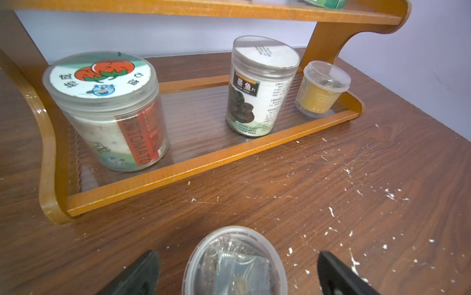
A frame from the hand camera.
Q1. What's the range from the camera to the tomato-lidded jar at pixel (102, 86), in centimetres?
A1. 13.7 cm

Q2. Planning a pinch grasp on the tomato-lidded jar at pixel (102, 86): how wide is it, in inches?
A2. 3.4 in

